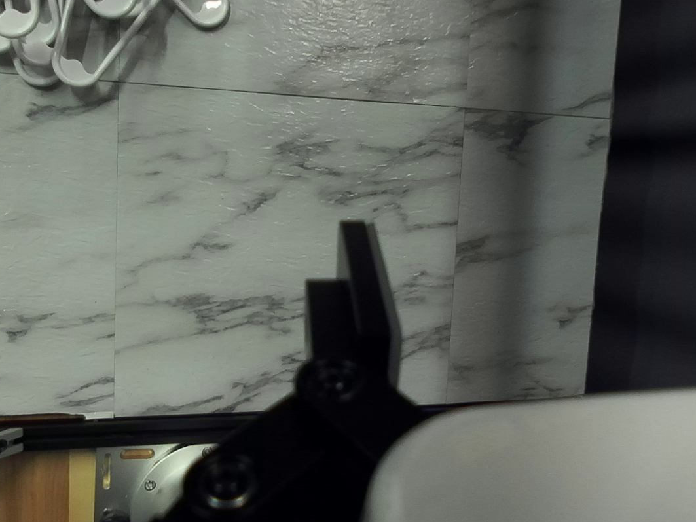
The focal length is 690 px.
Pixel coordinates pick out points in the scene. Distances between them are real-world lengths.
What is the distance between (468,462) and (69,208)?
0.528 metres

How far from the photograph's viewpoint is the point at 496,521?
68 millimetres

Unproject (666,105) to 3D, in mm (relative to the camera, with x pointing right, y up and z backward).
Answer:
(340, 168, -786)

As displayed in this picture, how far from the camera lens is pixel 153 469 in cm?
58.7

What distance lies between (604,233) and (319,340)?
82.5 centimetres

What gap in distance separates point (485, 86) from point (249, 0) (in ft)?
0.761

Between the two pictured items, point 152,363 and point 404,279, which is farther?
point 404,279

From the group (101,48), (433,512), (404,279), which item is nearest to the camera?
(433,512)

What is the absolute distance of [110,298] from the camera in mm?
561

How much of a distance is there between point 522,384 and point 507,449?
2.175ft

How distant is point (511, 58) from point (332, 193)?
21.3 centimetres

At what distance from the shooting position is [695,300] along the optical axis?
2.527 ft

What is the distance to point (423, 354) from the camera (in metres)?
0.668

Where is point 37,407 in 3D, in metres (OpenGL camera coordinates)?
(-0.256, -0.121, -0.551)

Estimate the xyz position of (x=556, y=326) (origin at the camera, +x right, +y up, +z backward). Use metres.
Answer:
(0.205, -0.065, -0.716)

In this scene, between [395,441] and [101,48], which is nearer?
[395,441]

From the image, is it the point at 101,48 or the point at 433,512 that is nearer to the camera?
the point at 433,512

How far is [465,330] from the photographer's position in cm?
68.0

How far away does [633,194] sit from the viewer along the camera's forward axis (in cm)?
83.8

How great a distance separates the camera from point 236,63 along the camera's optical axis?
1.883 ft

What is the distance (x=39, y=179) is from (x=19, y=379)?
0.164 meters

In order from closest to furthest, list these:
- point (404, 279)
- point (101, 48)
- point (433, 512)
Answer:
point (433, 512), point (101, 48), point (404, 279)

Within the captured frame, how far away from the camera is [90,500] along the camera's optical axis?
0.579 metres
